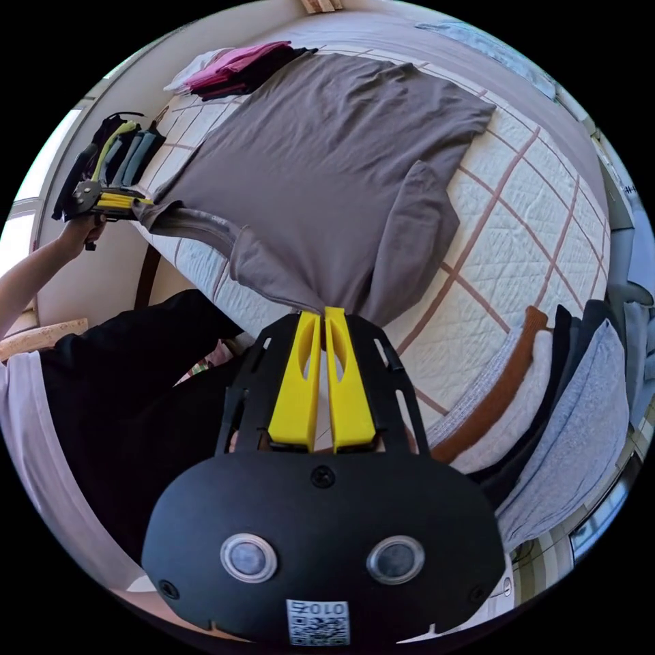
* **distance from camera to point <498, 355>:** 9.6 inches
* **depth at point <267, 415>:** 2.6 inches
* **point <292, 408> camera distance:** 2.7 inches
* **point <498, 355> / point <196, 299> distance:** 26.1 inches
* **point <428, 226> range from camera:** 8.7 inches
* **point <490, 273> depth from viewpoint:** 9.5 inches
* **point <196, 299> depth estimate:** 16.6 inches
